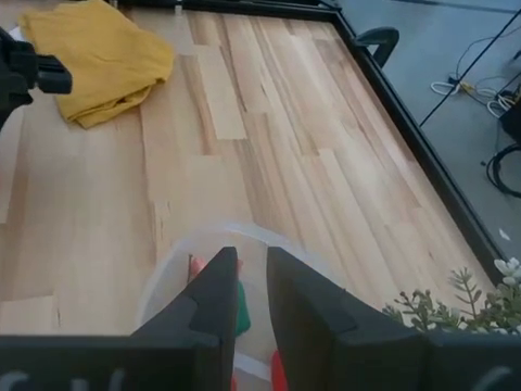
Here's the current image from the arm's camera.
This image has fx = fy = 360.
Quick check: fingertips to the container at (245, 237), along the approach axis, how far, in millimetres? approx. 213 mm
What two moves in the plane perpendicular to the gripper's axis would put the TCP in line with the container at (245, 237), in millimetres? right 10 mm, then down 101 mm
